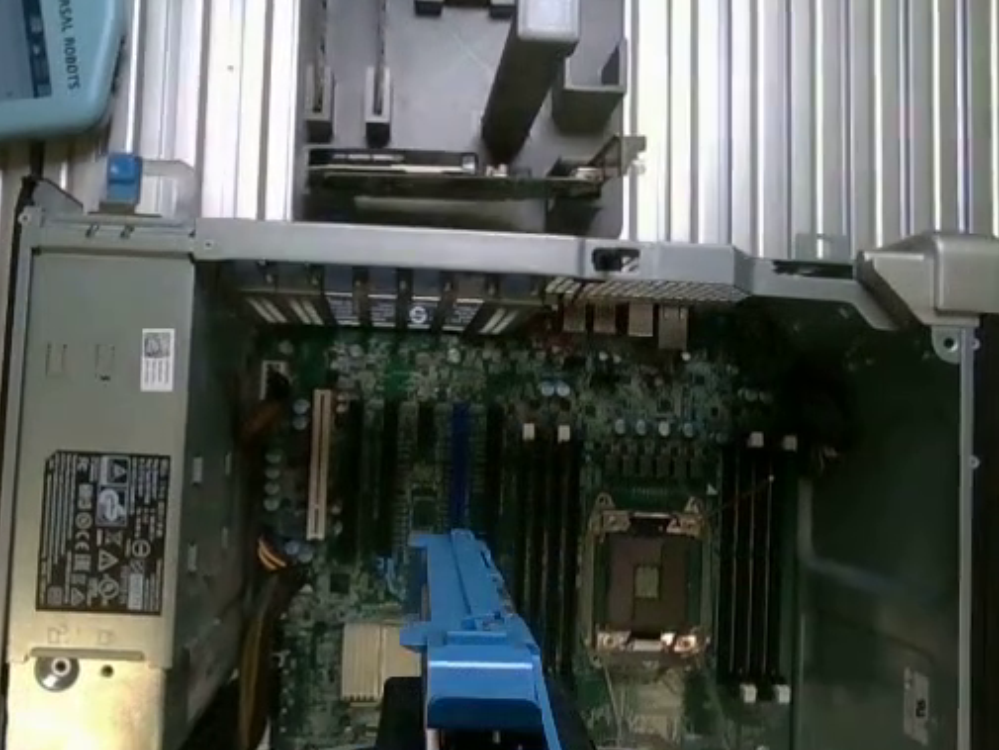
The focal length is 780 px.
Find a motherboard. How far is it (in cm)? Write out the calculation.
Position in the image: (610, 466)
Endpoints: (260, 547), (778, 547)
Apparent size = 778 - 260 = 518 px
Real size ≈ 30.6 cm
Depth = focal length * real size / apparent size = 780 * 30.6 / 518 = 46.1 cm
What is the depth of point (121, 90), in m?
0.484
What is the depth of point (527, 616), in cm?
46.1
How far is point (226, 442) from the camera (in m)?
0.388
